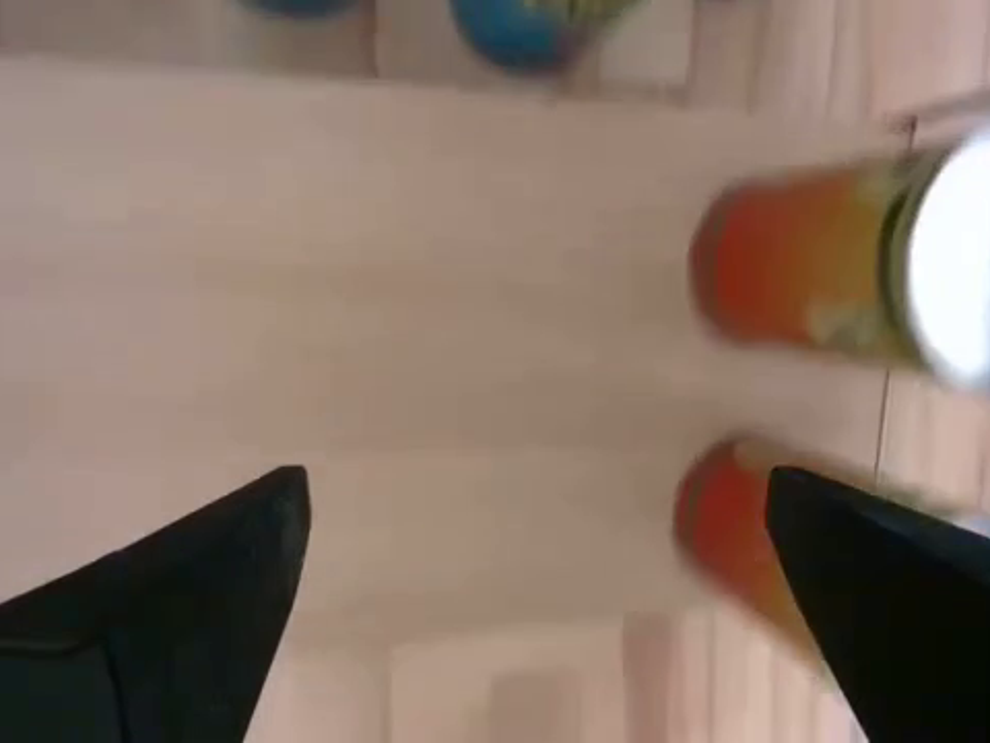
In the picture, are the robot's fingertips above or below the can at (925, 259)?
In the picture, the robot's fingertips are below the can at (925, 259).
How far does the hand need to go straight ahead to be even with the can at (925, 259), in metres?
0.066 metres or so.
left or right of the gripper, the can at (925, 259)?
Right, I think.
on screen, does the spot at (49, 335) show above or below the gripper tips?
The spot at (49, 335) appears above the gripper tips in the image.
